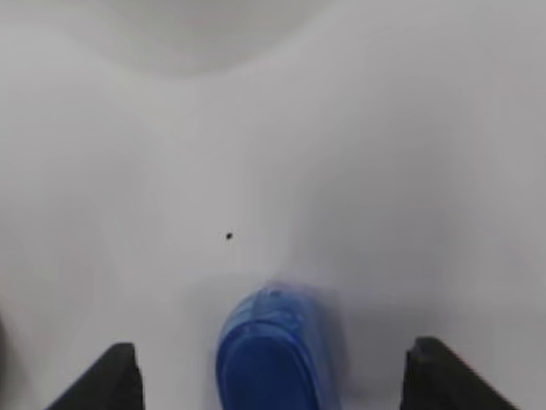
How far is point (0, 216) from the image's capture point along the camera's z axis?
166mm

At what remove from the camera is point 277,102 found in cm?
15.5

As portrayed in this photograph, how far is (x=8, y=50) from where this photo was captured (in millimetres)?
165

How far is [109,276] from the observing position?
16.1cm

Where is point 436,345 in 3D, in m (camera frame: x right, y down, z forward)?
(0.029, 0.025, 0.116)

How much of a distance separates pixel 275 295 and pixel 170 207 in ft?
0.111

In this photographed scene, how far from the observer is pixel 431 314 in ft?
0.493

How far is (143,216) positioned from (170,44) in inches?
1.63

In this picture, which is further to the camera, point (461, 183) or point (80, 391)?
point (461, 183)

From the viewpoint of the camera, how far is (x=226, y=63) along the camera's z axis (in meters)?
0.157

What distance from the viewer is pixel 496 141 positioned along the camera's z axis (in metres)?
0.148

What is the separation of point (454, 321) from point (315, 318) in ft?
0.103

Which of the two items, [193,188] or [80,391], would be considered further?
[193,188]

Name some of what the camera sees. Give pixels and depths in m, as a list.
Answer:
- blue pencil sharpener (281, 386): 0.122 m

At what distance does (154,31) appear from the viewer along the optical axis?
160 mm

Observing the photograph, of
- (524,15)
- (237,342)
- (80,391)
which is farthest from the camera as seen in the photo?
(524,15)

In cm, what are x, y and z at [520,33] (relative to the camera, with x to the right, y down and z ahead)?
(5.4, -3.7, 14.7)

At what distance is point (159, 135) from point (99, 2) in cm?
3.5
